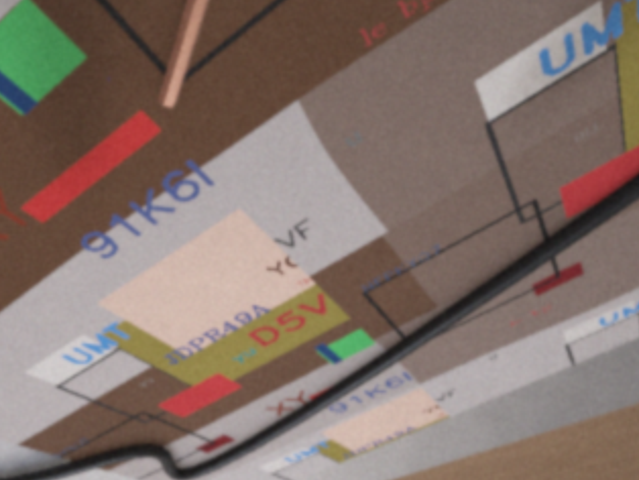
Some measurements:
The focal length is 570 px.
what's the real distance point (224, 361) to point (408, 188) 0.090 m.
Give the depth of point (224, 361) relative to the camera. 0.207 m.
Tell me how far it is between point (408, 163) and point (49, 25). 0.096 m.
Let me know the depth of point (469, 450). 0.366 m.
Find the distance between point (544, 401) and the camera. 0.334 m.
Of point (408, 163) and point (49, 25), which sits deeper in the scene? Point (408, 163).
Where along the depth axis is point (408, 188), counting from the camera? 0.171 m.
